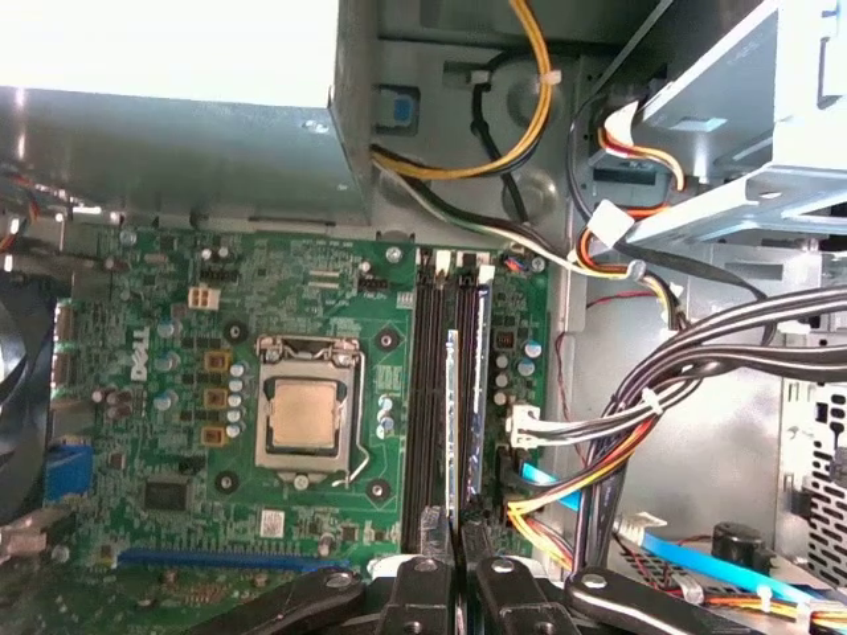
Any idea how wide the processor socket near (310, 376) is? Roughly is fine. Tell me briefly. Roughly 5 centimeters.
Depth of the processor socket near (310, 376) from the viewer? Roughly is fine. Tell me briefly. Estimated at 26 centimeters.
